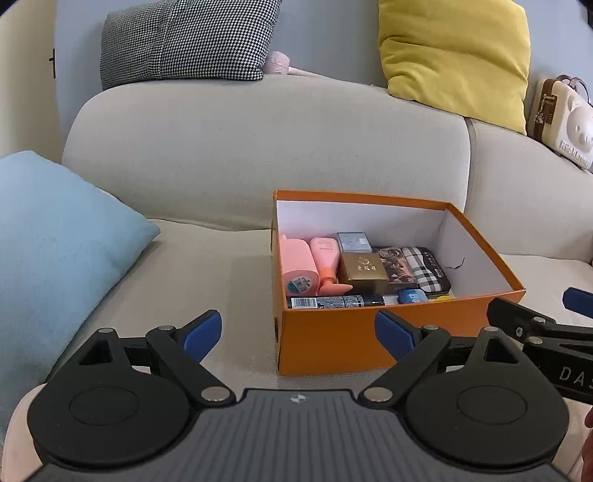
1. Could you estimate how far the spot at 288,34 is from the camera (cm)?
45.9 cm
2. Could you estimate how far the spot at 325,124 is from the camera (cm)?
44.1 cm
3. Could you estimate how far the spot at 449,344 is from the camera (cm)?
8.4 cm
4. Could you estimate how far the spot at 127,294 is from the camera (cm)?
33.3 cm
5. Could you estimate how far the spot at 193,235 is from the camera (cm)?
44.7 cm
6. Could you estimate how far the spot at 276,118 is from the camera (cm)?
44.0 cm
